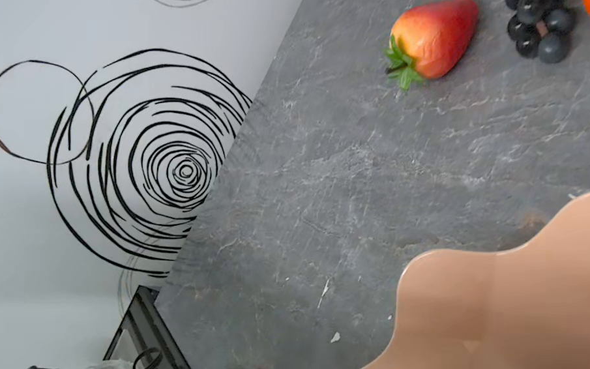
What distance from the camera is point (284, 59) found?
648 mm

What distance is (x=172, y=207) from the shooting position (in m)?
0.72

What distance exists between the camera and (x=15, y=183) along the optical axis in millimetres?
621

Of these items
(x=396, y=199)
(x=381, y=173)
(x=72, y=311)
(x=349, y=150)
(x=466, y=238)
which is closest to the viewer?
(x=466, y=238)

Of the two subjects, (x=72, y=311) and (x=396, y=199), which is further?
(x=72, y=311)

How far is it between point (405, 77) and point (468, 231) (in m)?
0.14

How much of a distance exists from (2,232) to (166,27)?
33.9 centimetres

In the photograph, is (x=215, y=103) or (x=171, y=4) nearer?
(x=171, y=4)

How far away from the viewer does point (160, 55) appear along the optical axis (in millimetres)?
678

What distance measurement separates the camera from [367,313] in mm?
332

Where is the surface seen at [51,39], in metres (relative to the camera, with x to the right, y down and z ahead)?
(-0.297, -0.161, 0.619)

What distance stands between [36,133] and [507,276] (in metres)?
0.61

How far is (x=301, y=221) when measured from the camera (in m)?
0.45

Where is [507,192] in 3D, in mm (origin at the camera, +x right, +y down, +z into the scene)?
(144, 6, 284)

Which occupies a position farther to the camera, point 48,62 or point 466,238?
point 48,62

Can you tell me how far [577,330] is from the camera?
0.19 meters

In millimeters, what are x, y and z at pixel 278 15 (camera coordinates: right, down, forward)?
(-21, -239, 742)

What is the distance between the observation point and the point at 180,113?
70.2 cm

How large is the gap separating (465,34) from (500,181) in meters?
0.13

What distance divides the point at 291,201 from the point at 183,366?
0.737 ft

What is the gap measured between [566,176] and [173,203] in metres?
0.58

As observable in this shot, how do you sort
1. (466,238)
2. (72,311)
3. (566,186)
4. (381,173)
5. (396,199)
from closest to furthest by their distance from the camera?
(566,186)
(466,238)
(396,199)
(381,173)
(72,311)

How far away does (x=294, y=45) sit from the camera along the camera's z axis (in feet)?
2.10
